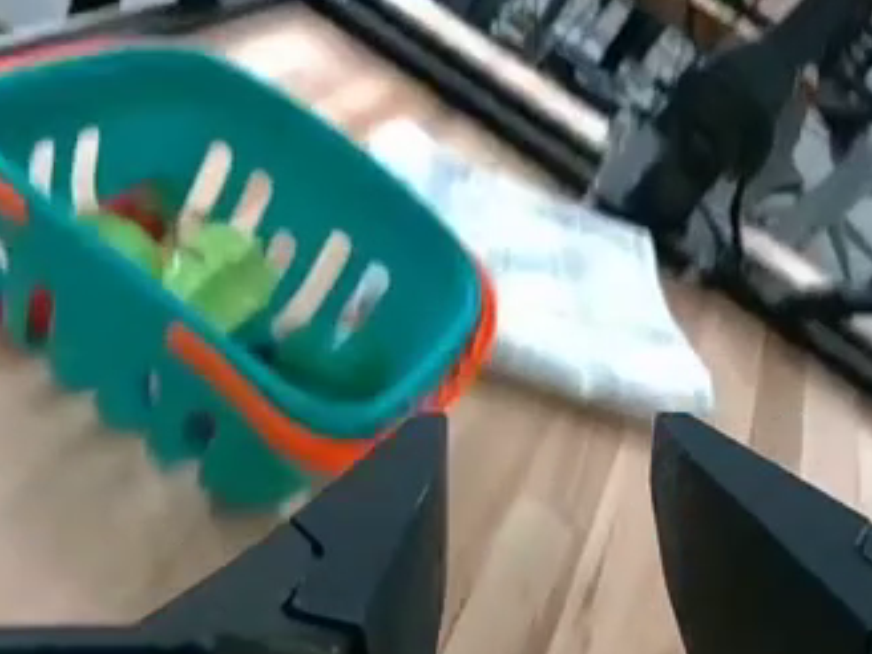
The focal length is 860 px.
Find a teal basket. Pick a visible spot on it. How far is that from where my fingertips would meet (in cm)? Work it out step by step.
Where the fingertips would meet: at (566, 459), depth ≈ 11.0 cm
Teal basket: at (51, 131), depth ≈ 39.8 cm
Ahead = object depth - fingertip depth = 39.8 - 11.0 = 28.8 cm
Right of the fingertips ≈ -21.2 cm
Down from the fingertips ≈ -10.2 cm
Total distance = √(ahead² + right² + down²) = √(28.8² + (-21.2)² + (-10.2)²) = 37.2 cm
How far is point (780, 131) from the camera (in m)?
0.709
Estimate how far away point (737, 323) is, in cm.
73.0
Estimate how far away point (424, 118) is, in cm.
71.6
